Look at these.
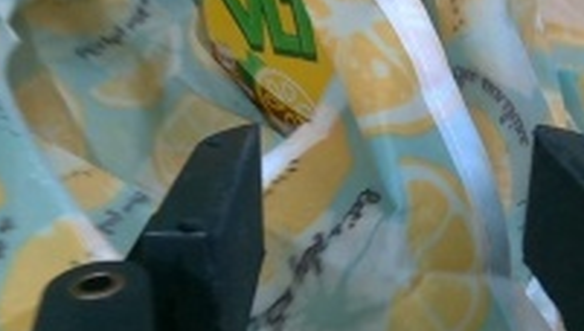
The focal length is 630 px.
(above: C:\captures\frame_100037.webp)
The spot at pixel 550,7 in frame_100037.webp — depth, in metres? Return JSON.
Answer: {"answer_m": 0.289}
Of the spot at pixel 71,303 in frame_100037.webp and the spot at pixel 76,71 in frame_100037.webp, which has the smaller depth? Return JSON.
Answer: {"answer": "spot at pixel 71,303 in frame_100037.webp"}
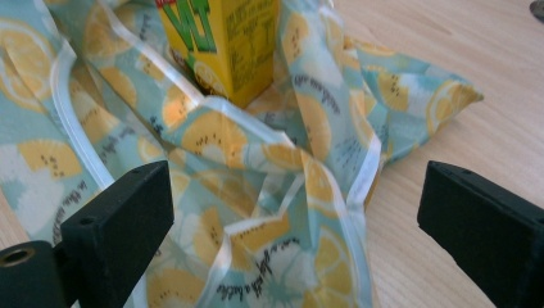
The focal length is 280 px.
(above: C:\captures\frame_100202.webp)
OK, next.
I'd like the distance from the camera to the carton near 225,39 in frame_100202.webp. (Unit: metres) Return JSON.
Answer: {"answer_m": 0.143}
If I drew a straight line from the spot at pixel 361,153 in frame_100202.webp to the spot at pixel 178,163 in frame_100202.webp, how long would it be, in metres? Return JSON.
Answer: {"answer_m": 0.102}
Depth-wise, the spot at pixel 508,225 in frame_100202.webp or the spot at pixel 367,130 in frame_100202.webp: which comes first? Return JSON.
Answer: {"answer": "spot at pixel 508,225 in frame_100202.webp"}
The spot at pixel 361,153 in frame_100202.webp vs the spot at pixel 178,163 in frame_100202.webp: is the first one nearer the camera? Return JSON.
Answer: {"answer": true}
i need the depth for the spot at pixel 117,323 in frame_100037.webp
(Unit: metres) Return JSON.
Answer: {"answer_m": 0.062}
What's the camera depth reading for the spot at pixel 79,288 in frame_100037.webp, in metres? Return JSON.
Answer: {"answer_m": 0.069}
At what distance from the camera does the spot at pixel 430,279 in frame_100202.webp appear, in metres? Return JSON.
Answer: {"answer_m": 0.153}
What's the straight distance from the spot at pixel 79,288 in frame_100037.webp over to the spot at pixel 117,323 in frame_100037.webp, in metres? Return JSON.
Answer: {"answer_m": 0.009}
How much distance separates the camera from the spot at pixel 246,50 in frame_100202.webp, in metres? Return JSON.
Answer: {"answer_m": 0.161}
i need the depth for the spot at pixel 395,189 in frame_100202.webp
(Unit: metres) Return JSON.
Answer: {"answer_m": 0.178}
